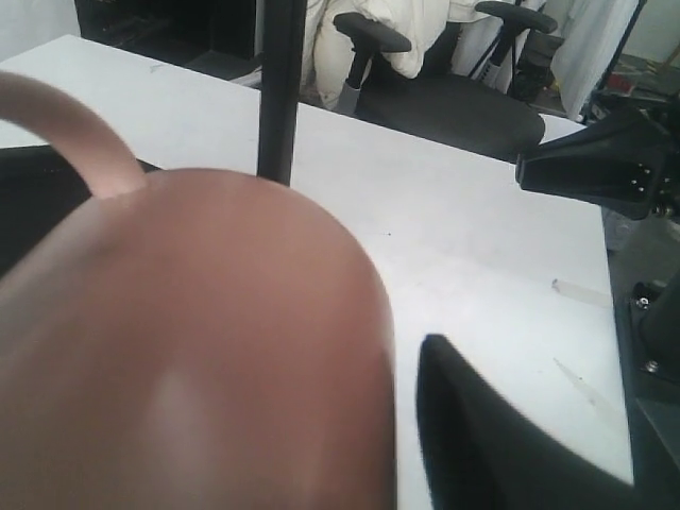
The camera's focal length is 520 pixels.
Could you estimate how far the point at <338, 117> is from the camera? 0.697 m
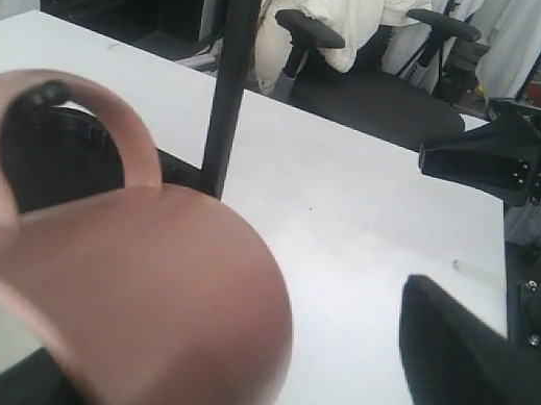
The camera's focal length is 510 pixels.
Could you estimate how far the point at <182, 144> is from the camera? 0.619 m
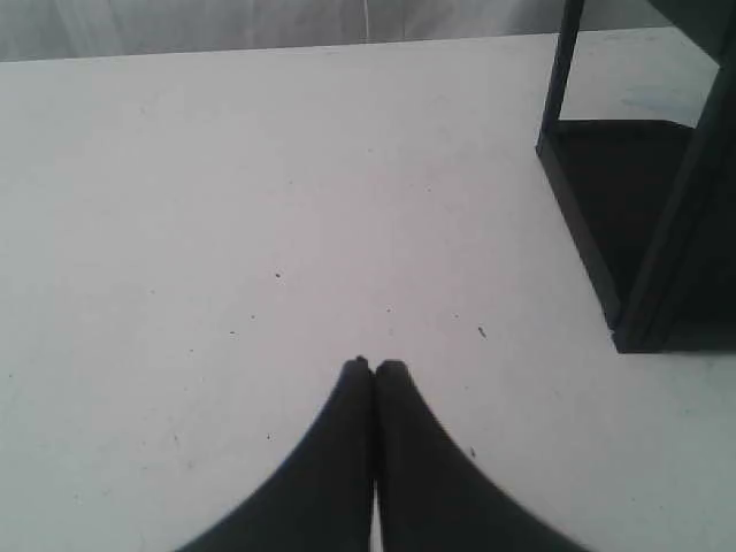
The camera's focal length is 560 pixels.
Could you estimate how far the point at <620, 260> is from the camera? 0.344 m
